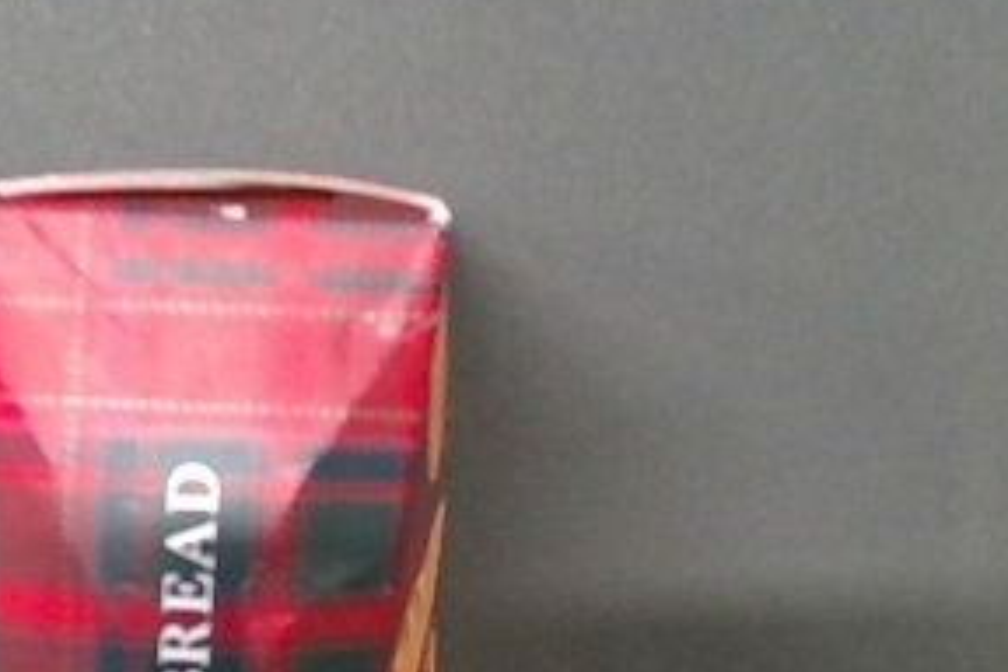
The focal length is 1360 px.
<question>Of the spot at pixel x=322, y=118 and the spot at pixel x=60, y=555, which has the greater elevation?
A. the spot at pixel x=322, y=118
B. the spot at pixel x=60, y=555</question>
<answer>B</answer>
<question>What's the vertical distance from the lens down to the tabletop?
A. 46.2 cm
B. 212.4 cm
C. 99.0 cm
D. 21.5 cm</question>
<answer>D</answer>
